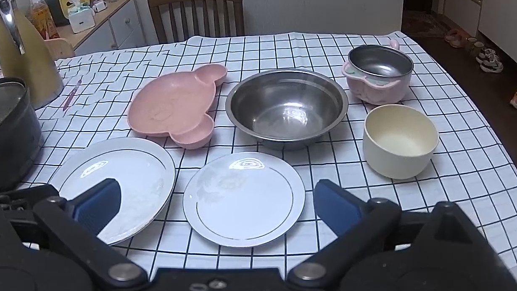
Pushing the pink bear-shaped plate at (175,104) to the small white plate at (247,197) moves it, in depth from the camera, closer
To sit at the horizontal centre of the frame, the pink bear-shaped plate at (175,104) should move right.
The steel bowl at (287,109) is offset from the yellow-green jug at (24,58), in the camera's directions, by 555 millimeters to the right, 114 millimeters down and 73 millimeters back.
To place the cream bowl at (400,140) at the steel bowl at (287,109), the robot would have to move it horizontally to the left in the image.
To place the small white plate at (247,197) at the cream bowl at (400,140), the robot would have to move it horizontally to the right in the image.
